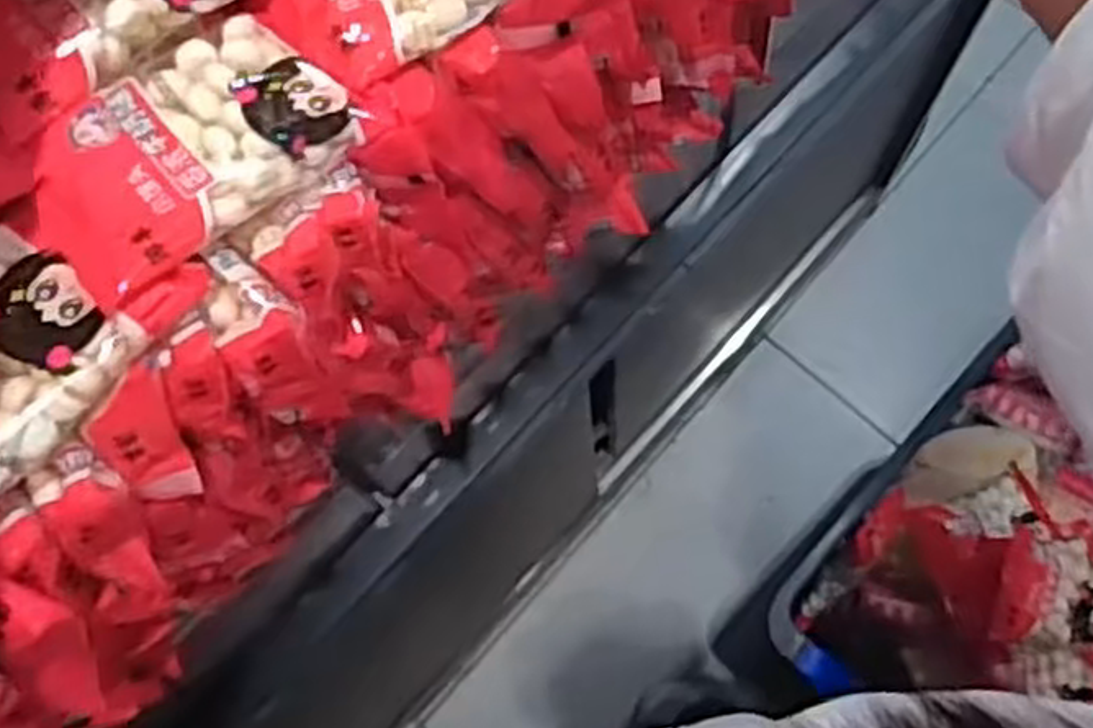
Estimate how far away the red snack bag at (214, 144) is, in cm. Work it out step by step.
Endpoints: (41, 244), (319, 68)
True size ≈ 10.5 cm
Size in pixels = √((319 − 41)² + (244 − 68)²) = 329 px
Focal length ≈ 1190 px
Distance = focal length × true size ÷ size in pixels = 1190 × 10.5 ÷ 329 = 38.0 cm
